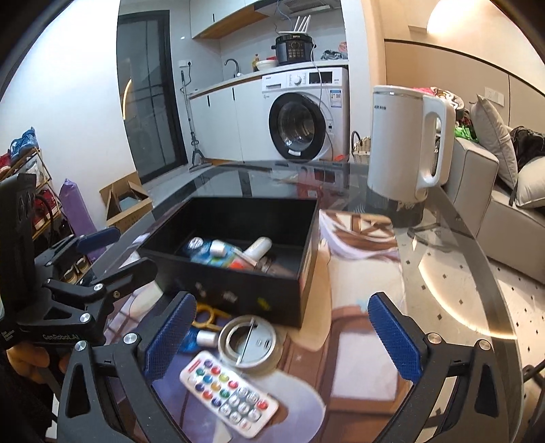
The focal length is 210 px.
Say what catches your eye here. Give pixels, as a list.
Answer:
- glass table [460,273]

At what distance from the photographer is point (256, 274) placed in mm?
148

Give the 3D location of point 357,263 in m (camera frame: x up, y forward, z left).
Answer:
(-0.034, 0.244, -0.092)

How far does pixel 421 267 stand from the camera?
0.230 m

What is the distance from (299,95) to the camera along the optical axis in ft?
3.341

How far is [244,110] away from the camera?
58.90 inches

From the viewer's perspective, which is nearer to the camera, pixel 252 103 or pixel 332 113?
pixel 332 113

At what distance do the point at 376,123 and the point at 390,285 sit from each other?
309mm

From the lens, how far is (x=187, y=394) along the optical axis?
129 millimetres

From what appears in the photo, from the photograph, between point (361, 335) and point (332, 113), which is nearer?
point (361, 335)

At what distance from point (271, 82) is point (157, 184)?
161.9 centimetres

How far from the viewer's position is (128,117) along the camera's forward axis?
1.415 metres

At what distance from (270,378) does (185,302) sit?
10.5cm

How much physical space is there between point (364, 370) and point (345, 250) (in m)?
0.158

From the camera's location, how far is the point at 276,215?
0.252 m

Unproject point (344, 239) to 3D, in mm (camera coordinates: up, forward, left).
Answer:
(-5, 284, -86)

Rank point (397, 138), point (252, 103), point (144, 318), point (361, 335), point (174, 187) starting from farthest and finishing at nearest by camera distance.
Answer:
point (174, 187) → point (252, 103) → point (397, 138) → point (144, 318) → point (361, 335)

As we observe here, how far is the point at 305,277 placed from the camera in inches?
6.63
